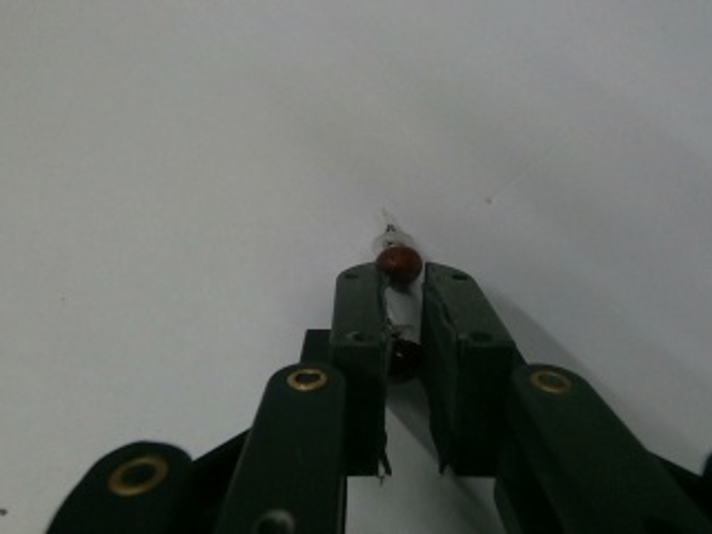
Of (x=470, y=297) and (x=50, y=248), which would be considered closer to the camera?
(x=470, y=297)

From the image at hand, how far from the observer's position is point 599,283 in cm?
11.1

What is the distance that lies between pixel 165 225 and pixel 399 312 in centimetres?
7.3

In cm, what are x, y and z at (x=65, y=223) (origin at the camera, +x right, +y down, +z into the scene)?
(-8.3, -1.2, 13.6)

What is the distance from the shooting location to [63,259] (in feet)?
0.434

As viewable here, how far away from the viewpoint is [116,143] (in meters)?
0.143

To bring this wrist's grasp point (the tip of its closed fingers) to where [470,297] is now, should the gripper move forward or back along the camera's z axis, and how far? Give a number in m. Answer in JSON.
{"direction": "back", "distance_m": 0.031}

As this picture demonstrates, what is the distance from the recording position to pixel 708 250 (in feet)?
0.360

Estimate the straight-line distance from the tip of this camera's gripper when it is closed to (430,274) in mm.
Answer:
23

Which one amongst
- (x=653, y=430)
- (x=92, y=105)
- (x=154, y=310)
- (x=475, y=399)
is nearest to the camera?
(x=475, y=399)

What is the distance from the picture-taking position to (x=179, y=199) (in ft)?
0.438

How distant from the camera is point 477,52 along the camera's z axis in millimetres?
136

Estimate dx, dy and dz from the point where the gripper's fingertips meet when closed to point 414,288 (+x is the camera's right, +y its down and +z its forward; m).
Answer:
(0.005, -0.002, -0.012)

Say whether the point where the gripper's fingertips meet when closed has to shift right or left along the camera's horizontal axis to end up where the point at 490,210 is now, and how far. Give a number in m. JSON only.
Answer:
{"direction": "right", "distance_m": 0.026}

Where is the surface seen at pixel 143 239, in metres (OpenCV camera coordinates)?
(-0.058, -0.008, 0.131)

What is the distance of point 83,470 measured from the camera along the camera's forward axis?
4.43 inches

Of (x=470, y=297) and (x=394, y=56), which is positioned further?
(x=394, y=56)

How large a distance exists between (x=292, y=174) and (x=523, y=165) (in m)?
0.060

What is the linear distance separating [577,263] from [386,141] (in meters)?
0.057

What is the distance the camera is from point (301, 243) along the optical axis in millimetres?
124

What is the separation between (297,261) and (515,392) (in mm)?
72

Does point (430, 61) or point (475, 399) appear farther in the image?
point (430, 61)

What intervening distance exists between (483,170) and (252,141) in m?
0.064

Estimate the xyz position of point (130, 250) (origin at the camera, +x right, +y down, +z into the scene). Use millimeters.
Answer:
(-61, -5, 130)

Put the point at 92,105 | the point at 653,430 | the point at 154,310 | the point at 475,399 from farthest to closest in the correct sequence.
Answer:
1. the point at 92,105
2. the point at 154,310
3. the point at 653,430
4. the point at 475,399

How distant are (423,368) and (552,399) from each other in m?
0.030

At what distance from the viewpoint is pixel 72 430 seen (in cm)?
11.6
